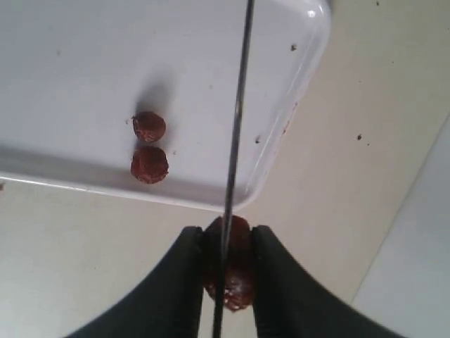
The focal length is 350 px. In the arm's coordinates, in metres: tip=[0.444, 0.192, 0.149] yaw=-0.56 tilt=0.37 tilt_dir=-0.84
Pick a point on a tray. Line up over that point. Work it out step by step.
Tray: pixel (85, 63)
Going straight down, the gripper lands at: (228, 252)
Offset right in the picture: about -0.038 m
Offset up in the picture: about 0.033 m
Picture right, in the arm's axes = (cos(yaw), sin(yaw)) = (cos(-0.56), sin(-0.56)) = (0.847, -0.531)
Picture up, in the arm's axes = (-sin(yaw), cos(yaw)) = (0.531, 0.847)
Move = offset right * picture right + offset up * picture up = -0.038 * (0.847, -0.531) + 0.033 * (0.531, 0.847) = (-0.015, 0.048) m
New position = tip + move = (0.444, 0.192) + (-0.015, 0.048) = (0.429, 0.240) m
Length of the move = sqrt((-0.015)^2 + 0.048^2) = 0.050 m
Lined up to begin with (within 0.02 m)? 0.050 >= 0.02, so no
